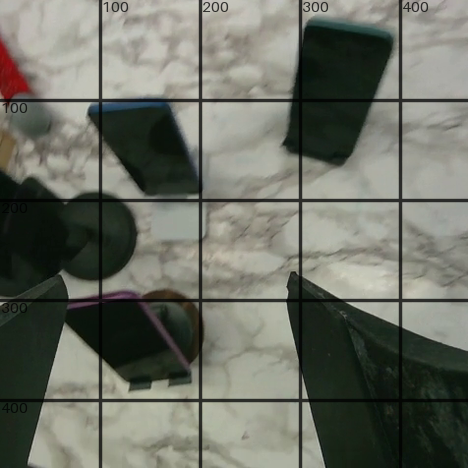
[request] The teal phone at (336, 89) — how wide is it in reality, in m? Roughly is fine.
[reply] 0.07 metres
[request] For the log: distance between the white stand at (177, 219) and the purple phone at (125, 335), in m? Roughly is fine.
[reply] 0.17 metres
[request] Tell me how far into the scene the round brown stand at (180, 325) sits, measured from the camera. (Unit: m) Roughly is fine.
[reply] 0.42 metres
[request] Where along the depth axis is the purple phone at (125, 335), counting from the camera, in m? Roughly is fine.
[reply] 0.33 metres
